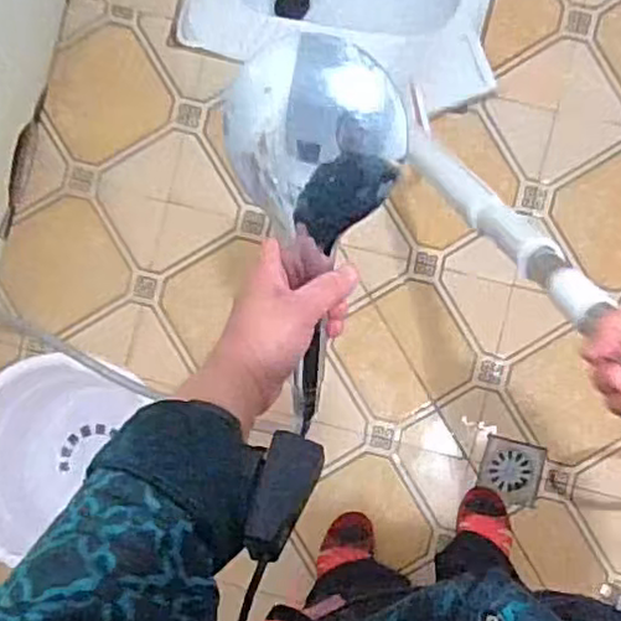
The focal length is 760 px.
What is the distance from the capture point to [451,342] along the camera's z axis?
4.090ft

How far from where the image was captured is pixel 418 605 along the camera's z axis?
379mm

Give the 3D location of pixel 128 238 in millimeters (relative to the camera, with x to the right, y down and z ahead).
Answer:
(-294, -107, 1339)

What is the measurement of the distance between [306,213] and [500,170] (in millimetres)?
843

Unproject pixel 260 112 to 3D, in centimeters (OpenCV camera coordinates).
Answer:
(-2.7, -11.9, 50.5)

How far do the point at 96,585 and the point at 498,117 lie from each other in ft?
3.719

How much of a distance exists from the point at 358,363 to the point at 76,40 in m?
0.698

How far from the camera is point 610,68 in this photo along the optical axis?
1.283 meters

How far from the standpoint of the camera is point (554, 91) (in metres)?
1.280

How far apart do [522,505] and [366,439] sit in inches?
11.01

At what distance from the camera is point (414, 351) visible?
1254mm

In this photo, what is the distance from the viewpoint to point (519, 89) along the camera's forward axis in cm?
129.1

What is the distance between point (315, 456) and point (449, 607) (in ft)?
0.374

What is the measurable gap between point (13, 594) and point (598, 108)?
3.970ft

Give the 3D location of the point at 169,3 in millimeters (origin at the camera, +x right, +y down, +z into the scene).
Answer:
(-221, -491, 1382)

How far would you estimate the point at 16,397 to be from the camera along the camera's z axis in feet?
3.810

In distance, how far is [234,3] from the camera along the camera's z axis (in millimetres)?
1399

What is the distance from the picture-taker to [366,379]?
1.253 metres
